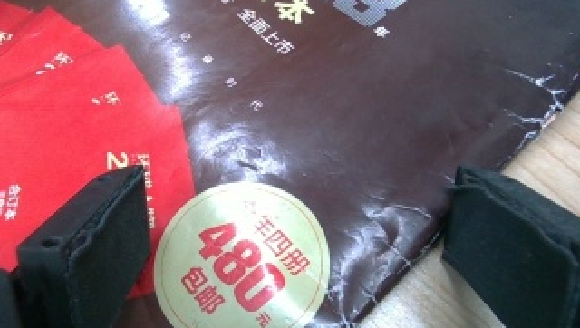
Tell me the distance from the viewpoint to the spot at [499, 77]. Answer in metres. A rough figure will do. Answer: 0.12
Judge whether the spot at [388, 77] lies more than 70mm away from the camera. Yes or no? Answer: yes
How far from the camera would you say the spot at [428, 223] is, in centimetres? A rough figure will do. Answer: 10
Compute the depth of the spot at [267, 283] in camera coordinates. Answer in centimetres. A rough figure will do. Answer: 9
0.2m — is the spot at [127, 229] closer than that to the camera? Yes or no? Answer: yes
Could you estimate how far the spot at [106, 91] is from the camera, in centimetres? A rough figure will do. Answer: 12
